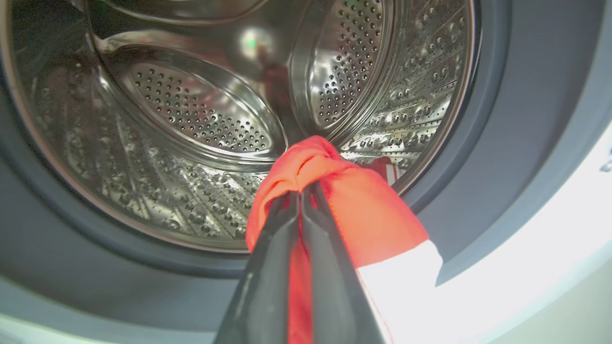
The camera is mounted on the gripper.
Prompt: What is the distance between the spot at <107, 253> and the spot at <211, 302>, measured point to point? I need it in millimetres. Return JSON.
Response: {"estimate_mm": 88}

Prompt: The spot at <495, 142> is how far from the spot at <190, 291>? I need it in millimetres. Return JSON.
Response: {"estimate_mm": 268}

Prompt: What's the depth to the spot at <526, 268>? I need it in millimetres. Return JSON.
Response: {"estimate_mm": 194}

Prompt: Estimate the camera's range to the spot at <107, 253>. I need it in millimetres. Return JSON.
Response: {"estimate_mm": 163}

Prompt: Tell me how far into the scene the spot at <211, 302> sits, measured from the camera. I need it in millimetres. Return JSON.
Response: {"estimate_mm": 197}

Prompt: Which one's nearer, the spot at <138, 269> or the spot at <71, 219>? Return JSON.
Response: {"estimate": "spot at <71, 219>"}

